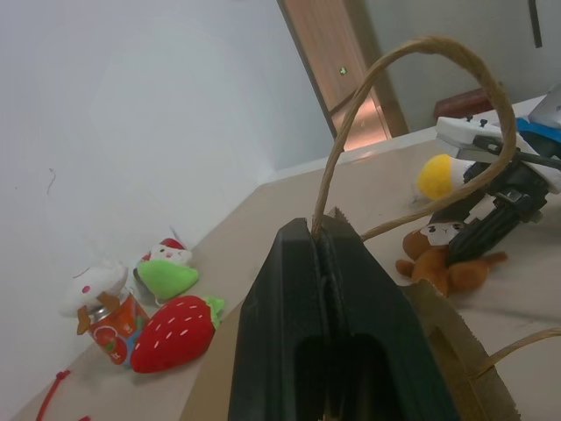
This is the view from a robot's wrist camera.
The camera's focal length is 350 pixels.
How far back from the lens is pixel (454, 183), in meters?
The depth is 0.422 meters.
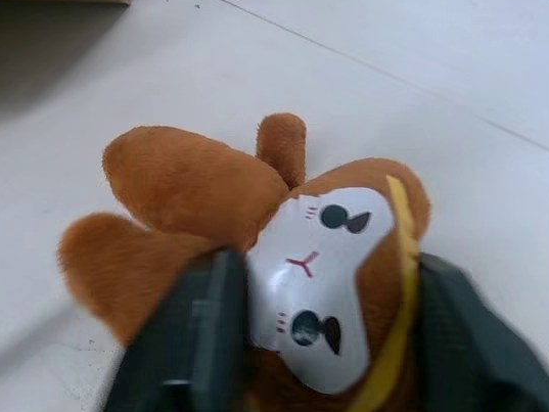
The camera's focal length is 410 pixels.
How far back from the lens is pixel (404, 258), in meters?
The depth is 0.079 meters.
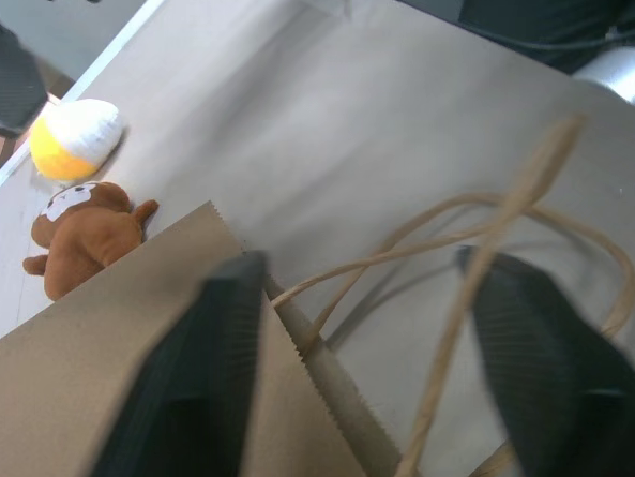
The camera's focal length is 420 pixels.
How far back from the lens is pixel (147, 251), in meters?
The depth is 0.186 meters.
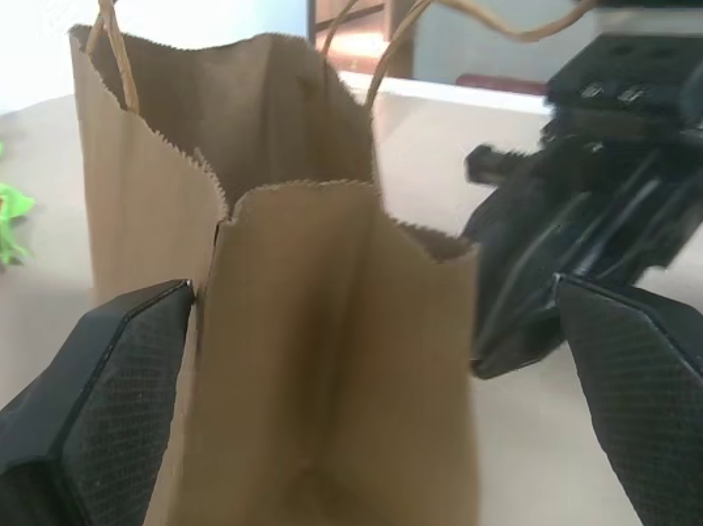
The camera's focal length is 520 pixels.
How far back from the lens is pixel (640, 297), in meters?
The depth is 0.079 meters.
